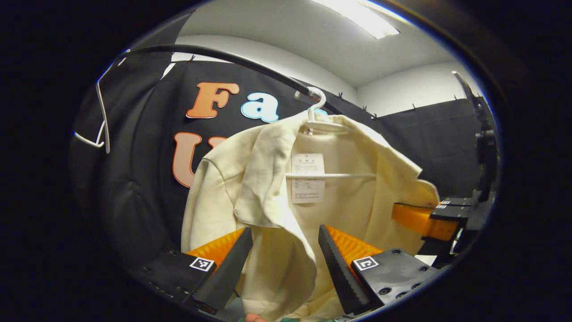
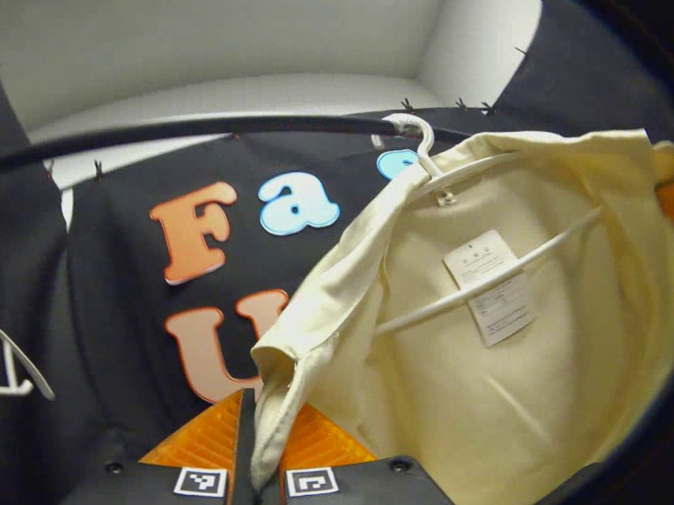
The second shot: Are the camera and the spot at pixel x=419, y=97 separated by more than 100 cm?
Yes.

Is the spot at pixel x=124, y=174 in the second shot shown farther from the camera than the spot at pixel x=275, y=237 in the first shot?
Yes.

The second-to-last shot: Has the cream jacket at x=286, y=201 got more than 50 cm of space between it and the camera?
No.

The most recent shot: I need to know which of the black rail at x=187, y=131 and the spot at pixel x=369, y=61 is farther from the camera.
The spot at pixel x=369, y=61.

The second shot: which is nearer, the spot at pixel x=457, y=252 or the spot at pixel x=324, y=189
The spot at pixel x=457, y=252.

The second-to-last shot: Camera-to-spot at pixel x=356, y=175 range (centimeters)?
About 23.4 cm.

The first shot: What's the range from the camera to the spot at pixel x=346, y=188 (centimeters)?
About 23.9 cm.

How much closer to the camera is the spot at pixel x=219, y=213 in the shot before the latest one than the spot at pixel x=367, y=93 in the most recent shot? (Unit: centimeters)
177.6 cm.

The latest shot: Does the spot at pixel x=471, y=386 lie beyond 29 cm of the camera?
No.

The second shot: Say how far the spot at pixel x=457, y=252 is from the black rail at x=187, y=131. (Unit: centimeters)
About 25.6 cm.

